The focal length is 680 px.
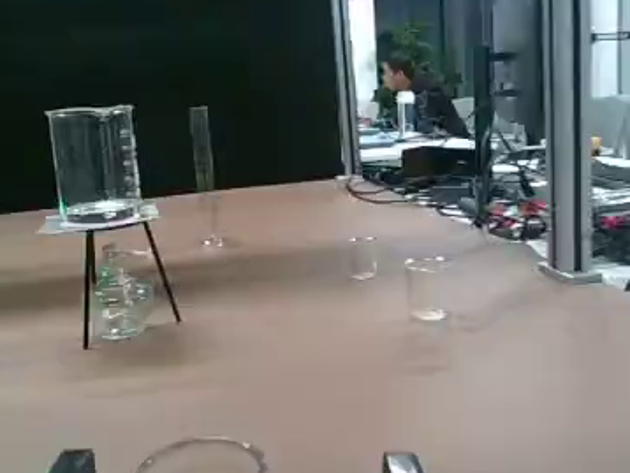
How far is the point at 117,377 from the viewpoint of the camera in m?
0.624

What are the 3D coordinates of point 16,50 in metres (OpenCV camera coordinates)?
(-0.780, -0.487, 1.733)

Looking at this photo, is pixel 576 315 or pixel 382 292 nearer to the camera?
pixel 576 315

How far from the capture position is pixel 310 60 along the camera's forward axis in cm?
187.8

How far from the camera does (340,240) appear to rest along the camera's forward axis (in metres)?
1.156

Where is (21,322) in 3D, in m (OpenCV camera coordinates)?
(-0.357, 0.105, 0.812)

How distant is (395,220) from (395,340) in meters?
0.646

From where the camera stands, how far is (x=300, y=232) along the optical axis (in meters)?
1.252

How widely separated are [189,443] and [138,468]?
0.044m

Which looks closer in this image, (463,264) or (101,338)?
(101,338)

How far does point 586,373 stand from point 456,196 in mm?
936

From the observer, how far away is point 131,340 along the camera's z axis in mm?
727

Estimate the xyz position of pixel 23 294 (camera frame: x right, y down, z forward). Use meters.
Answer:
(-0.413, 0.083, 0.945)

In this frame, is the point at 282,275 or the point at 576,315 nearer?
the point at 576,315

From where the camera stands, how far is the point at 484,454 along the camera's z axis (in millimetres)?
456

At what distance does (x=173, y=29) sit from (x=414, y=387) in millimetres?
1476

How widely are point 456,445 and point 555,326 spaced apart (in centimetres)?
26.5

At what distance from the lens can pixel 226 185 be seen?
1.920m

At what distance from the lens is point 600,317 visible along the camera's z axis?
70.0cm

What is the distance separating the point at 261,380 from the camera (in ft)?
1.966

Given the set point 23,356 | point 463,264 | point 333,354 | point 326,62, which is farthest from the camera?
point 326,62

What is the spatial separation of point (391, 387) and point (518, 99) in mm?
1243

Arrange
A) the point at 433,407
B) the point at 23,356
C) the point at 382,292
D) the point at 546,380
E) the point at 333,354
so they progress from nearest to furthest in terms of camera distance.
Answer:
the point at 433,407 < the point at 546,380 < the point at 333,354 < the point at 23,356 < the point at 382,292
